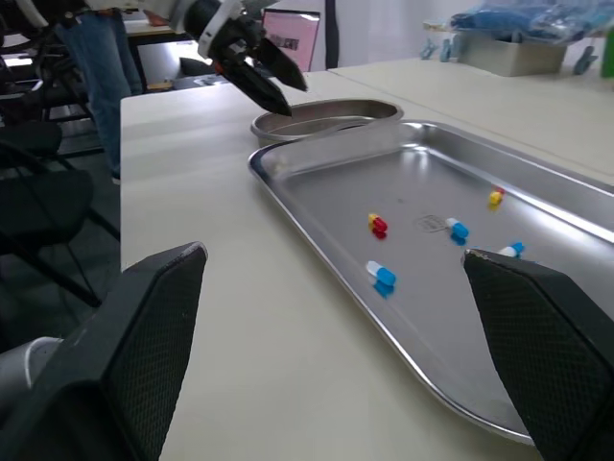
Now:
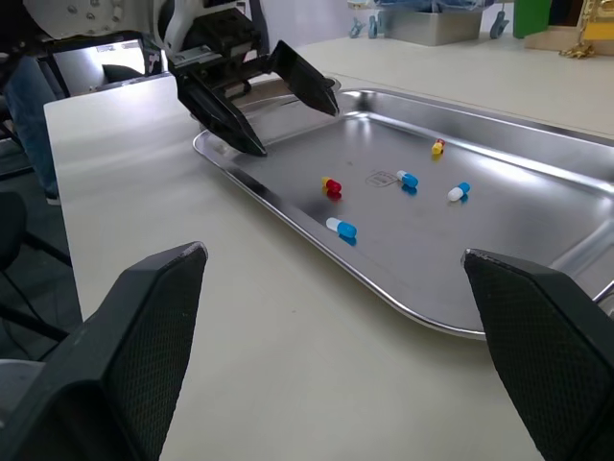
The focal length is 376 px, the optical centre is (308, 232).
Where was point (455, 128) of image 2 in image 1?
[518, 177]
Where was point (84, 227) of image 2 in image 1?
[136, 230]
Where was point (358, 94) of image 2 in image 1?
[419, 126]
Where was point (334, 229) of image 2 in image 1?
[373, 273]
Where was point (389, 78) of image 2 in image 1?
[455, 108]
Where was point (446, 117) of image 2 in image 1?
[510, 164]
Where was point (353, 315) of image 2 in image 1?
[378, 374]
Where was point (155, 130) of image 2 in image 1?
[216, 137]
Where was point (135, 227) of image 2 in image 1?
[182, 238]
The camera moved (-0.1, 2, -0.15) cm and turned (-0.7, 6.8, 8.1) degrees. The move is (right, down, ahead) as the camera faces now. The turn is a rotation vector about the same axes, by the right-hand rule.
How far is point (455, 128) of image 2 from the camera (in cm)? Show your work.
Same point in image 1: (518, 177)
Lens distortion: small
Without the rotation = (518, 177) rotated by (0.7, -6.8, -8.1) degrees = (454, 151)
Shift in y = 151 − 128 = 23 px
Pixels from centre = 151 − 232 = -81 px
Depth = (focal length × move down − pixels from centre × move ahead) / shift = (376 × 2 − (-81) × (-0.15)) / 23 = (752 − 12.15) / 23 = 739.85 / 23 = 32.2 cm
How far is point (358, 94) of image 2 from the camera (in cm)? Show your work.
Same point in image 1: (419, 126)
Lens distortion: small
Without the rotation = (419, 126) rotated by (0.7, -6.8, -8.1) degrees = (357, 113)
Shift in y = 113 − 94 = 19 px
Pixels from centre = 113 − 232 = -119 px
Depth = (focal length × move down − pixels from centre × move ahead) / shift = (376 × 2 − (-119) × (-0.15)) / 19 = (752 − 17.85) / 19 = 734.15 / 19 = 38.6 cm
